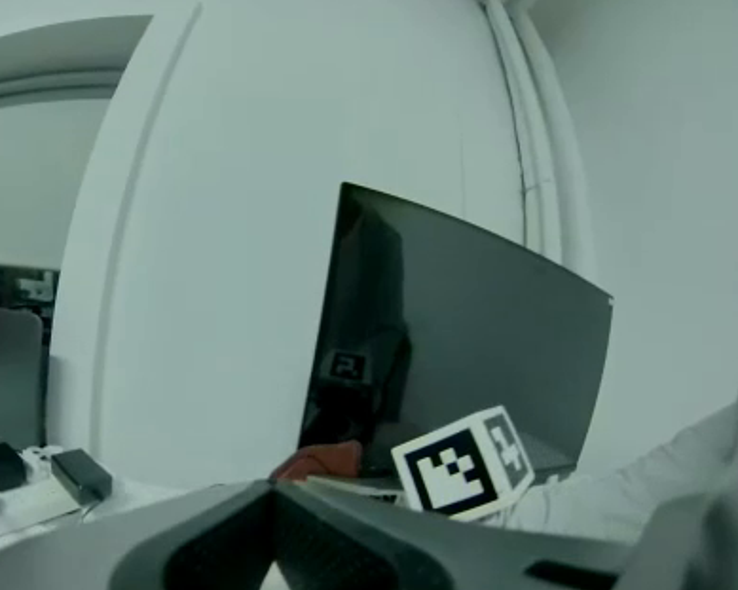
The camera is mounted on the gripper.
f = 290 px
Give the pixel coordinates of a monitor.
(467, 338)
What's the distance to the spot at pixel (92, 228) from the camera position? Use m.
0.356
